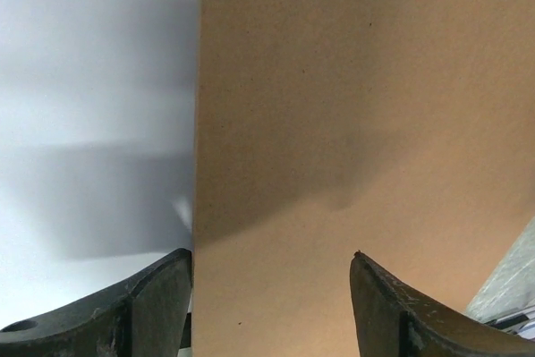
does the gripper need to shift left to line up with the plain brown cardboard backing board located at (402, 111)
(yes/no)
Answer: No
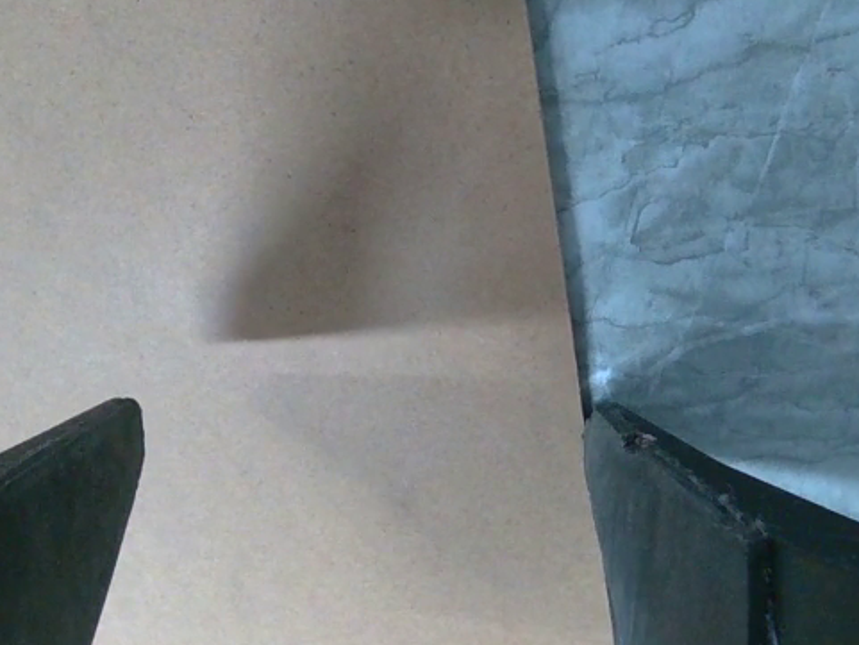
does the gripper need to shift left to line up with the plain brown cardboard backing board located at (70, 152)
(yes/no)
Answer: Yes
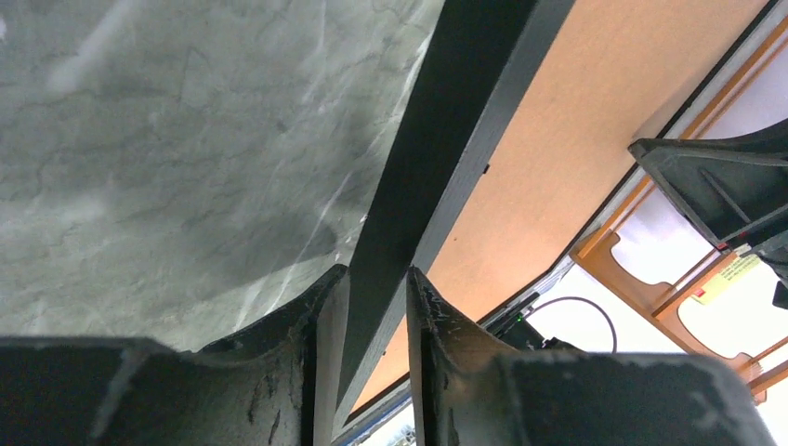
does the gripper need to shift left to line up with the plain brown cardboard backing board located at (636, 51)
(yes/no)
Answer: No
